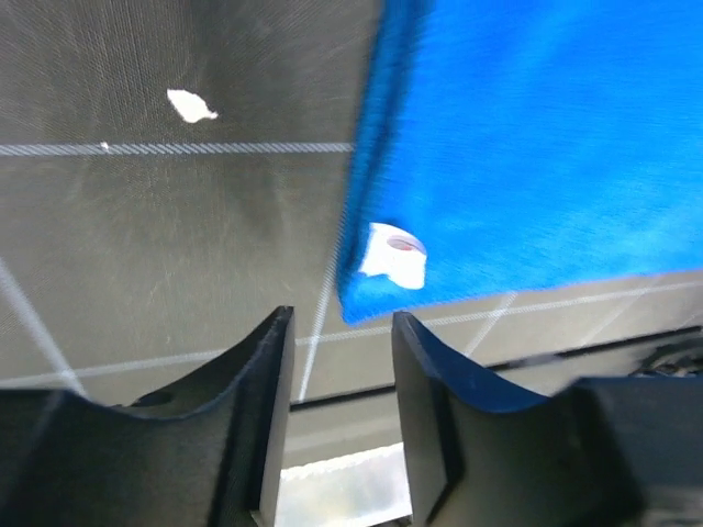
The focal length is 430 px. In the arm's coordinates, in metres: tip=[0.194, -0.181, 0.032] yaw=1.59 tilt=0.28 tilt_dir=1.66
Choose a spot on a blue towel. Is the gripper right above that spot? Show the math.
Blue towel: pixel (531, 131)
Going straight down, the gripper lands at: (324, 264)
Error right in the picture ~ 0.066 m
Error up in the picture ~ 0.053 m
Picture right, in the arm's axes = (cos(yaw), sin(yaw)) = (cos(1.59), sin(1.59)) = (-0.019, 1.000)
Picture up, in the arm's axes = (-sin(yaw), cos(yaw)) = (-1.000, -0.019)
Move = error right * picture right + error up * picture up = 0.066 * (-0.019, 1.000) + 0.053 * (-1.000, -0.019) = (-0.054, 0.065) m
Goal = tip + move = (0.194, -0.181) + (-0.054, 0.065) = (0.140, -0.116) m
Distance to move = sqrt((-0.054)**2 + 0.065**2) = 0.085 m
Lined up (within 0.02 m)? 0.085 >= 0.02, so no
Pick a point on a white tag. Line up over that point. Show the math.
White tag: pixel (397, 255)
Going straight down, the gripper lands at: (324, 264)
Error right in the picture ~ 0.022 m
Error up in the picture ~ 0.016 m
Picture right, in the arm's axes = (cos(yaw), sin(yaw)) = (cos(1.59), sin(1.59)) = (-0.019, 1.000)
Picture up, in the arm's axes = (-sin(yaw), cos(yaw)) = (-1.000, -0.019)
Move = error right * picture right + error up * picture up = 0.022 * (-0.019, 1.000) + 0.016 * (-1.000, -0.019) = (-0.016, 0.022) m
Goal = tip + move = (0.194, -0.181) + (-0.016, 0.022) = (0.178, -0.159) m
Distance to move = sqrt((-0.016)**2 + 0.022**2) = 0.027 m
Already lined up (within 0.02 m)? 0.027 >= 0.02, so no
